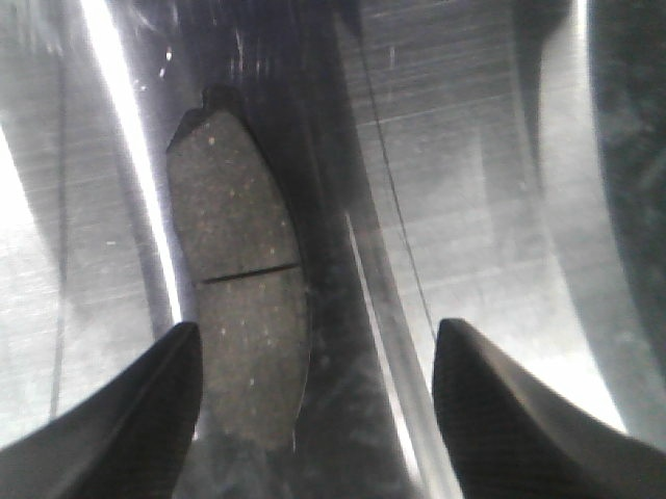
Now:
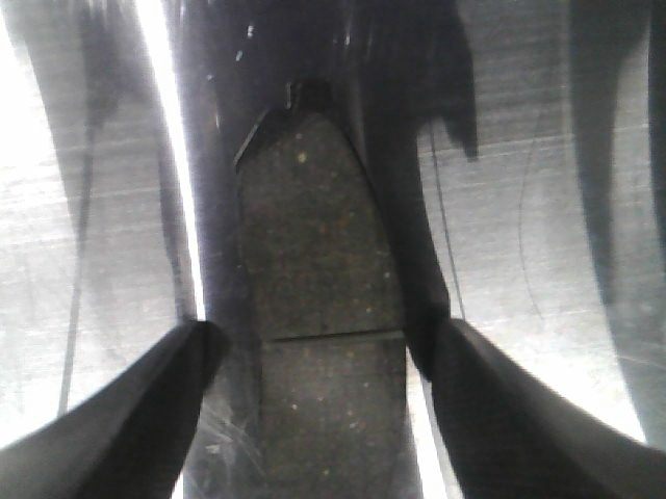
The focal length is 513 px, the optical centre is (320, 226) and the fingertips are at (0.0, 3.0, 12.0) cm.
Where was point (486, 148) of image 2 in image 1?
[362, 126]
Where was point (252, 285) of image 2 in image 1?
[183, 239]
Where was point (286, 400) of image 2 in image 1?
[217, 327]
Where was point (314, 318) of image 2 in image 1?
[233, 261]
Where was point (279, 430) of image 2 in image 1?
[213, 351]
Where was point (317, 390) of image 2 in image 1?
[240, 316]
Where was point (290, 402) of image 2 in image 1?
[220, 328]
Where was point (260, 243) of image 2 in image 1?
[186, 207]
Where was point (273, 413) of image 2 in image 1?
[207, 338]
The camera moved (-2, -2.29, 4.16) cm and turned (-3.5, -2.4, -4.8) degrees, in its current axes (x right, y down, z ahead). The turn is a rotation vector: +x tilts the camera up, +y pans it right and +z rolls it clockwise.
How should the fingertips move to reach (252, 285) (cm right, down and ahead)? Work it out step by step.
Match in image 1: (183, 239)
Lens distortion: small
Corrected for the turn = (183, 239) rotated by (3.5, 2.4, 4.8) degrees = (206, 197)
Disparity in y = 197 - 285 = -88 px
Pixels from centre = 197 - 226 = -29 px
Depth = (focal length * move down - pixels from centre * move ahead) / disparity = (513 * (-2.29) - (-29) * 4.16) / (-88) = (-1174.77 - (-120.64)) / (-88) = -1054.13 / (-88) = 12.0 cm
Right of the camera = (x - centre x) * depth / focal length = (252 - 320) * 12.0 / 513 = -1.6 cm
Down from the camera = (y - centre y) * depth / focal length = (285 - 226) * 12.0 / 513 = 1.4 cm
Offset = (right, down, depth) - fingertips = (-1.6, 1.4, 12.0) - (0.0, 3.0, 12.0) = (-1.6, -1.6, 0.0) cm
Is that point where the fingertips would close? maybe
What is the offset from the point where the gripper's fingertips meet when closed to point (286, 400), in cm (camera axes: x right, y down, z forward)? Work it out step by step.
Match in image 1: (217, 327)
Lens distortion: small
Corrected for the turn = (217, 327) rotated by (3.5, 2.4, 4.8) degrees = (233, 286)
Disparity in y = 286 - 400 = -114 px
Pixels from centre = 286 - 226 = 60 px
Depth = (focal length * move down - pixels from centre * move ahead) / disparity = (513 * (-2.29) - 60 * 4.16) / (-114) = (-1174.77 - 249.6) / (-114) = -1424.37 / (-114) = 12.5 cm
Right of the camera = (x - centre x) * depth / focal length = (286 - 320) * 12.5 / 513 = -0.8 cm
Down from the camera = (y - centre y) * depth / focal length = (400 - 226) * 12.5 / 513 = 4.2 cm
Offset = (right, down, depth) - fingertips = (-0.8, 4.2, 12.5) - (0.0, 3.0, 12.0) = (-0.8, 1.2, 0.5) cm
Is that point where the fingertips would close? maybe
